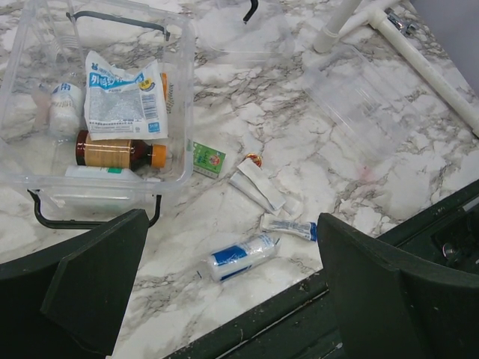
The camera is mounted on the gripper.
How far does the arm still need to advance before the fingertips are even with the small tube located at x=291, y=226? Round it.

13 cm

What lateral offset separates the small tube located at x=291, y=226 from the gripper's fingertips? Round it.

8 cm right

Check whether the brown bottle located at x=112, y=154 lies right of the TCP. Reply YES or NO.

NO

Does the small green packet located at x=209, y=160 sit on the left-hand side of the gripper in this picture? Reply YES or NO.

YES

Is the white bottle located at x=63, y=108 further left than the gripper is? Reply YES or NO.

YES

lateral delta fingertips to the blue-and-white sachet located at x=123, y=93
Round it.

13 cm left

Find: distance between gripper tips and the blue-and-white roll located at x=240, y=256. Round it.

21 cm

What's the along-axis gap between the gripper tips and the blue-and-white sachet located at x=123, y=93? Round it.

22 cm

